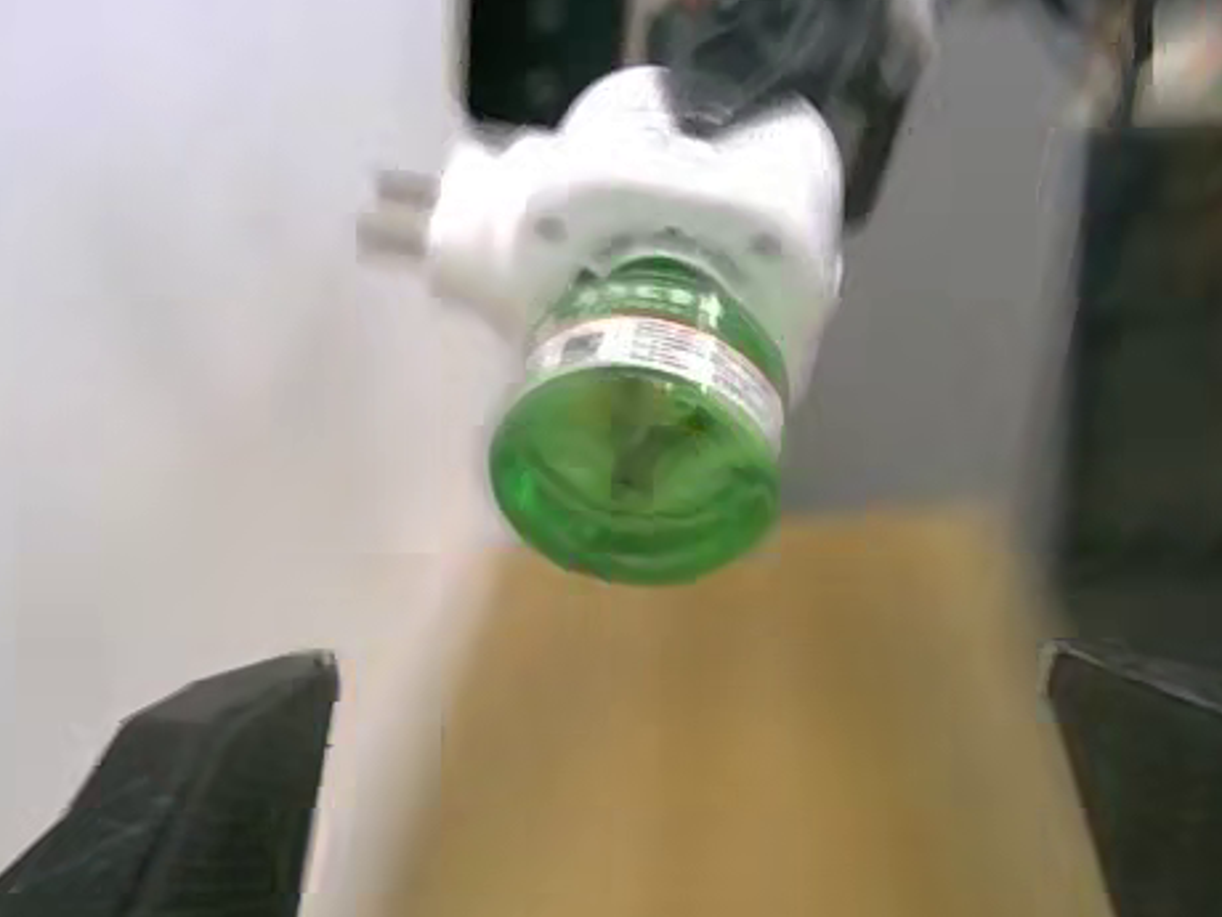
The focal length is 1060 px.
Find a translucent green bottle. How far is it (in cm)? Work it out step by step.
Position in the image: (673, 469)
Edge pixels: (626, 580), (650, 259)
Size in the image = √((650 - 626)² + (580 - 259)²) = 322 px
Actual size ≈ 4.7 cm
Depth = focal length × actual size / size in the image = 1060 × 4.7 / 322 = 15.5 cm
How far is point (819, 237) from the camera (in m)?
0.159
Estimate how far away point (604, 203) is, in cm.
15.5
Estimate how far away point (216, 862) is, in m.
0.071
